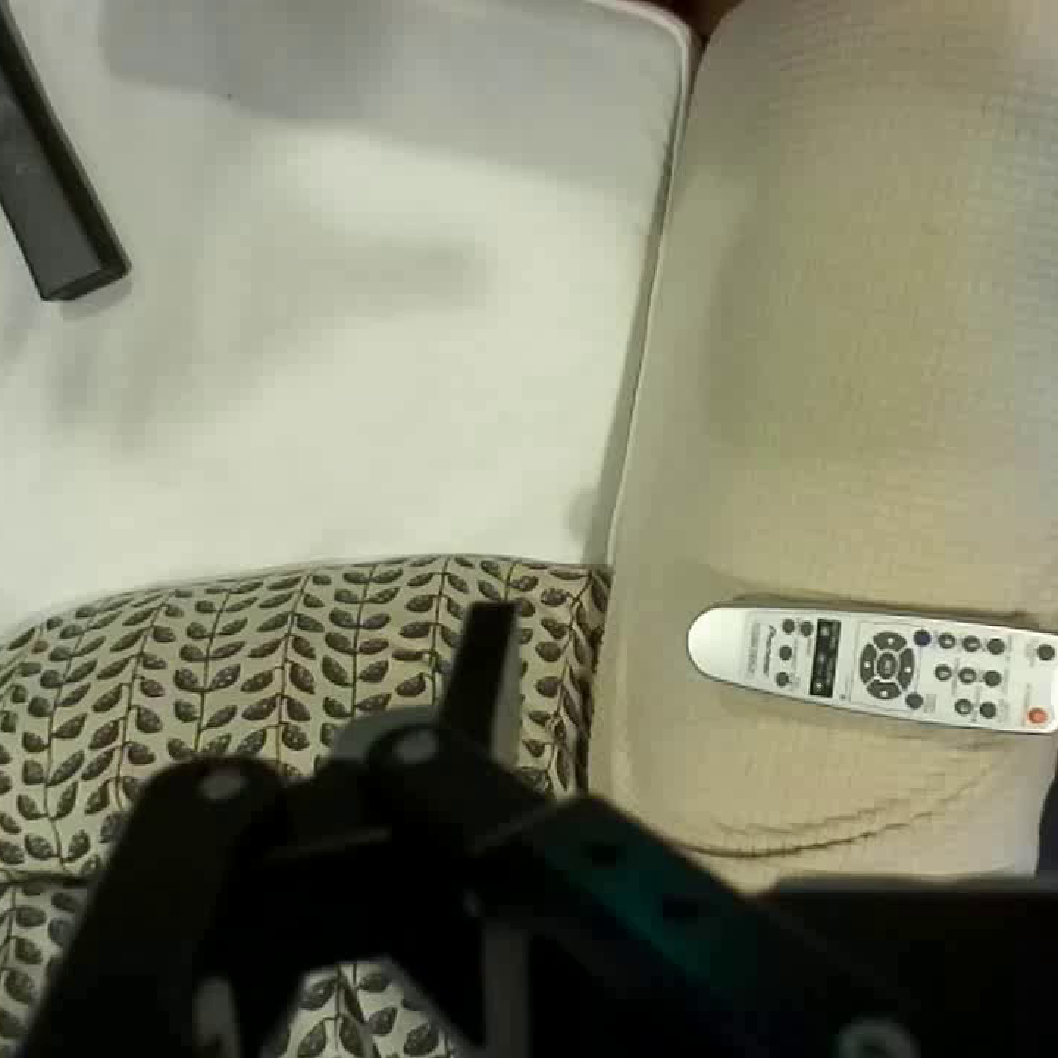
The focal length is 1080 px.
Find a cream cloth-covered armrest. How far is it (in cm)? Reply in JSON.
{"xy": [935, 156], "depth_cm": 47.5}
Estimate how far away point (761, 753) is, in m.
0.511
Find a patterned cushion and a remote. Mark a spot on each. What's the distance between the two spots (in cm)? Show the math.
Patterned cushion: pixel (222, 666), depth ≈ 61.5 cm
Remote: pixel (908, 666), depth ≈ 47.0 cm
Difference in the image plane ≈ 35.0 cm
Depth difference = 61.5 − 47.0 = 14.5 cm
Distance = √(difference in the image plane² + depth difference²) = √(35.0² + 14.5²) = 37.9 cm
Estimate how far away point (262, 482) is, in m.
0.691
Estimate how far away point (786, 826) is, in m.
0.505
